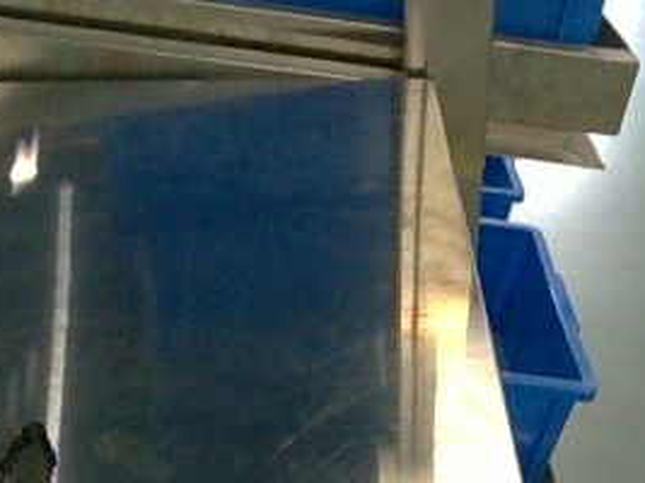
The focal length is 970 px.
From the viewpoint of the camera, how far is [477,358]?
447mm

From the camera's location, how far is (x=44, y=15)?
77.4cm

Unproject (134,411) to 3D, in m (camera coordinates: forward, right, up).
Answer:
(0.419, -0.081, -0.074)

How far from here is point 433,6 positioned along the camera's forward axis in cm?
71.3

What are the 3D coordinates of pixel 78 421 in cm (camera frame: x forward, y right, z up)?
(41.3, -10.4, -7.7)

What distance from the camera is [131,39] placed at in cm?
76.6

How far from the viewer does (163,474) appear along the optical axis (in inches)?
15.15

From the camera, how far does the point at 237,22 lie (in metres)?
0.774

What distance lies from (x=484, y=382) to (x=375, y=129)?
27.9cm

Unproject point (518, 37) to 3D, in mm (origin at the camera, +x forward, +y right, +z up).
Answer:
(815, 167, 174)

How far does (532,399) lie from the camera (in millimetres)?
1149

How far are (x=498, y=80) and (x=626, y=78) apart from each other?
10.9 cm

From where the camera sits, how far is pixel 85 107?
70.4cm

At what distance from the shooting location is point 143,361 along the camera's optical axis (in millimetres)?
449
